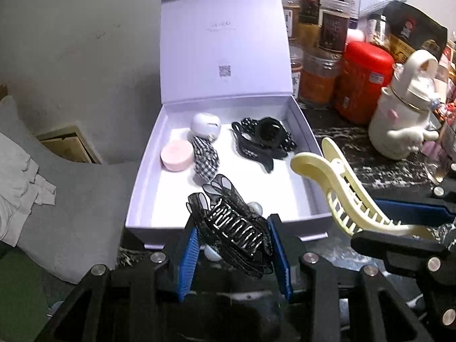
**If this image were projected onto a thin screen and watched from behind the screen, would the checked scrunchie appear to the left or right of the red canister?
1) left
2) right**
2) right

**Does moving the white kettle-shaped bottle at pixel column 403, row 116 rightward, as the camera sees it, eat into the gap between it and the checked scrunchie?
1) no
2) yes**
1) no

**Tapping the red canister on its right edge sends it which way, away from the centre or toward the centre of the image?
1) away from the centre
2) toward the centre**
2) toward the centre

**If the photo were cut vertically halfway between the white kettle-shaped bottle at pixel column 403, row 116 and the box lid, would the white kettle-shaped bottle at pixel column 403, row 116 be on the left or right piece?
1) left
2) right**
2) right

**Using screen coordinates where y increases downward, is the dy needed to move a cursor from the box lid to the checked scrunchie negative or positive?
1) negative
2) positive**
2) positive

